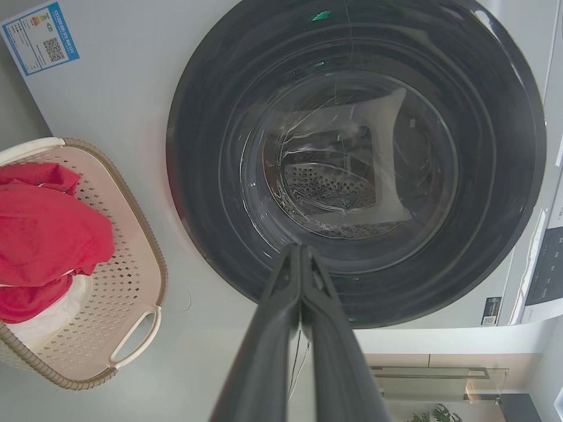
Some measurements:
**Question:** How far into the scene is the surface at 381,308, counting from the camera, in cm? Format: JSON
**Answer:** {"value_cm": 43.0}

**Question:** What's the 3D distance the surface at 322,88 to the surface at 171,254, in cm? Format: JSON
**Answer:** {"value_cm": 33.3}

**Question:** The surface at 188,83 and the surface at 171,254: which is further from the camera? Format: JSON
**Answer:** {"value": "surface at 171,254"}

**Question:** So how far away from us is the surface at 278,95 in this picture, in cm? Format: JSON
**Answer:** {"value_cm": 35.9}

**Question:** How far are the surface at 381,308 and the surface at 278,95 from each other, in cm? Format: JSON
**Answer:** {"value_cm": 34.2}

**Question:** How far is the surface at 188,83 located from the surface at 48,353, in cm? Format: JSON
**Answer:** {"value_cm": 40.1}

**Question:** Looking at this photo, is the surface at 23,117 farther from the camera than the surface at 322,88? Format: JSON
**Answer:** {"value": true}

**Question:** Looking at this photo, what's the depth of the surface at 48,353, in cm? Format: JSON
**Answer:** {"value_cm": 39.2}

